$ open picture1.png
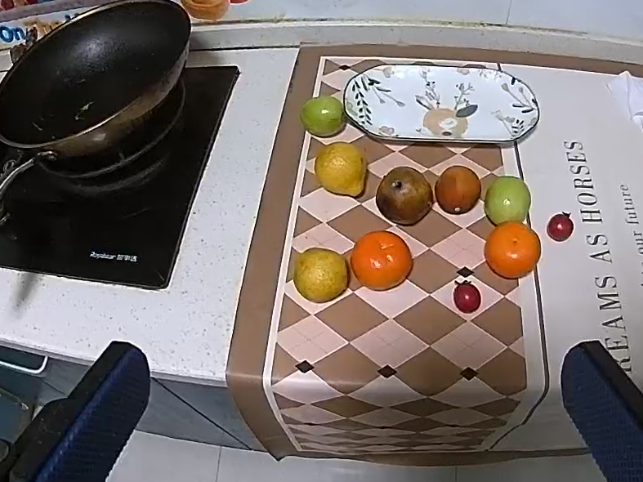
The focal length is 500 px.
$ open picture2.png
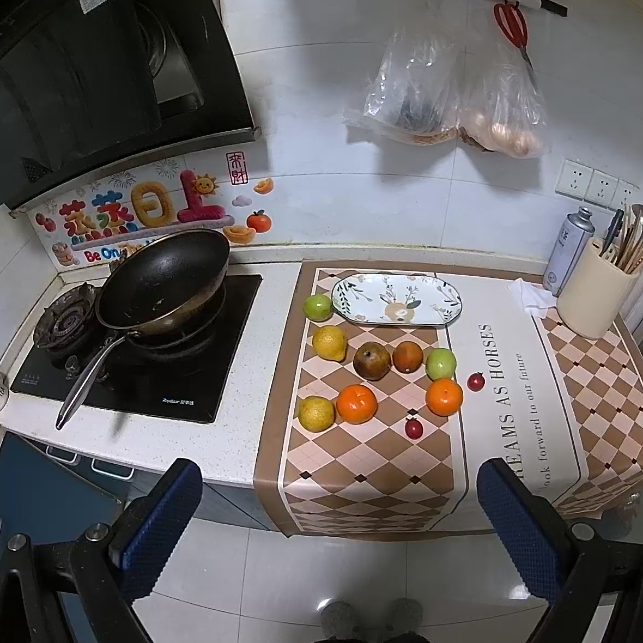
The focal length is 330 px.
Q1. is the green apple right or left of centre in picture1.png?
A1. Right.

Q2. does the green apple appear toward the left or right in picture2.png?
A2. Right.

